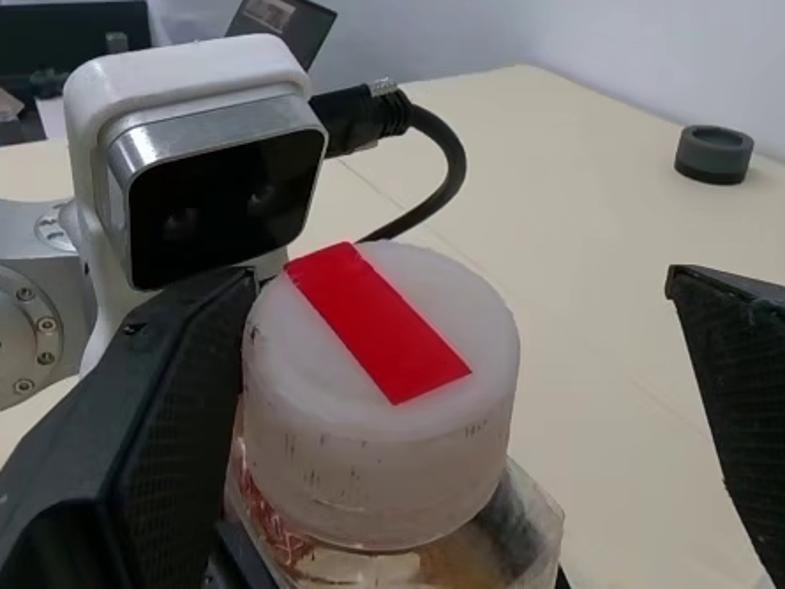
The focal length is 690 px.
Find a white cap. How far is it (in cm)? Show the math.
Location: (373, 473)
Edge pixels: (244, 395), (512, 395)
Size in pixels = 512 − 244 = 268 px
Real size ≈ 3.6 cm
Distance = focal length × real size ÷ size in pixels = 690 × 3.6 ÷ 268 = 9.3 cm
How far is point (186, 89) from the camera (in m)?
0.127
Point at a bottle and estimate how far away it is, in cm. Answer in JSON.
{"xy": [392, 517], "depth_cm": 8.9}
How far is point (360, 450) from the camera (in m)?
0.084
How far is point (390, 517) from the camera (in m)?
0.089
